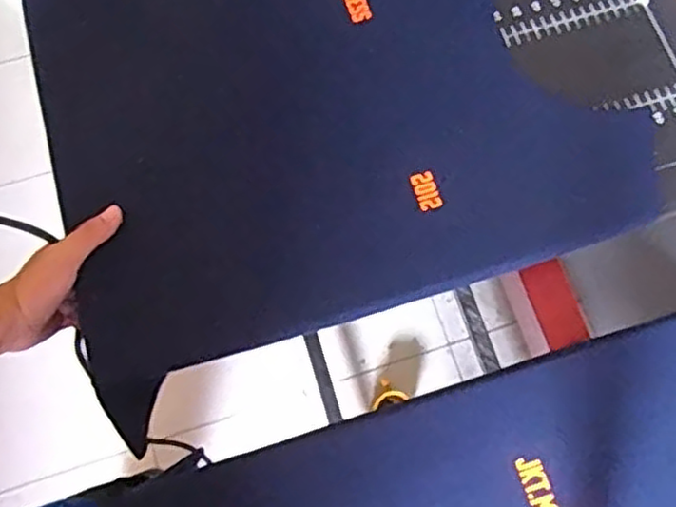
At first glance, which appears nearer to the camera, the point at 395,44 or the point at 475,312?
the point at 395,44

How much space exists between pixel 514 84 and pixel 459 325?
925mm

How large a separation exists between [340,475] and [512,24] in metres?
0.420

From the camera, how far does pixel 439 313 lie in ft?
4.837

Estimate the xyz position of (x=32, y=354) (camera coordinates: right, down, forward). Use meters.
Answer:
(-0.629, 0.205, 1.453)

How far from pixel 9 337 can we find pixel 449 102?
1.345 ft

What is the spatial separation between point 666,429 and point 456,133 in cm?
28.5

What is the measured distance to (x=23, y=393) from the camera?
4.793 feet

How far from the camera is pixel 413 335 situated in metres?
1.437

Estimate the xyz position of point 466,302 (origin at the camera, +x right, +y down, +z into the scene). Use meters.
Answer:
(0.248, 0.090, 1.359)

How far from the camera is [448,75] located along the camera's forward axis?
615 millimetres

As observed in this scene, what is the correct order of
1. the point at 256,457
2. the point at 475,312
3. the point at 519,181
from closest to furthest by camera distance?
the point at 256,457 → the point at 519,181 → the point at 475,312

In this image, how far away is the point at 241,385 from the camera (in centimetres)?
132.9

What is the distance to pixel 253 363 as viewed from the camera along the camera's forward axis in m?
1.342

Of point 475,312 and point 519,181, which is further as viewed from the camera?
point 475,312

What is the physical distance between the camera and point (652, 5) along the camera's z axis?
2.126 ft

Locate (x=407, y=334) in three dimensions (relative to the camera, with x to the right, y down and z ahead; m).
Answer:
(0.141, 0.161, 1.439)

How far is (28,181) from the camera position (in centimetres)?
162.3

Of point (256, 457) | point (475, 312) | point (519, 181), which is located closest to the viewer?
point (256, 457)

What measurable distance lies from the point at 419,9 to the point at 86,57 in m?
0.310

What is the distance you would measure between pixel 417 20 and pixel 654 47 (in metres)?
0.221

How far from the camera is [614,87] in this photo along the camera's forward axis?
624mm
